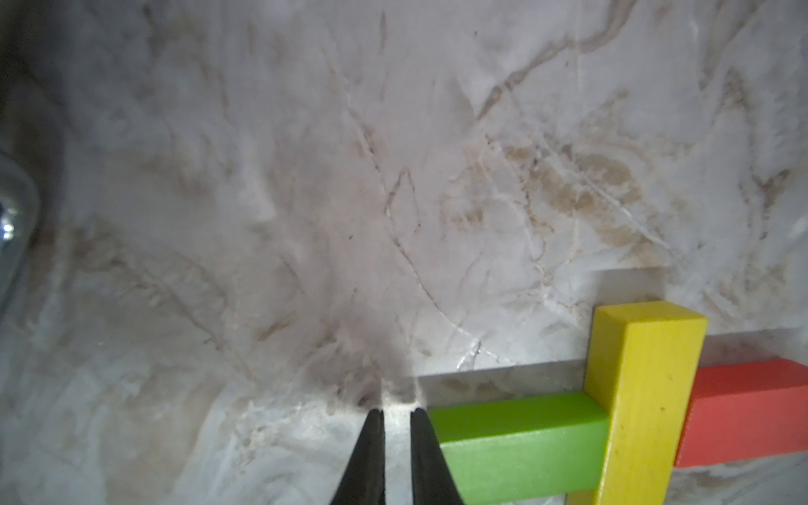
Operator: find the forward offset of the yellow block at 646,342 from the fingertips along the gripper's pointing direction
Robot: 0.7 cm.
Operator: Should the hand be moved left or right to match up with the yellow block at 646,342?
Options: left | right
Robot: right
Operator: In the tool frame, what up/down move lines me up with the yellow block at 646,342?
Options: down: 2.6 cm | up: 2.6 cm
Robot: up: 2.6 cm
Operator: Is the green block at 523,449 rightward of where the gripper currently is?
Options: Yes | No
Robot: Yes
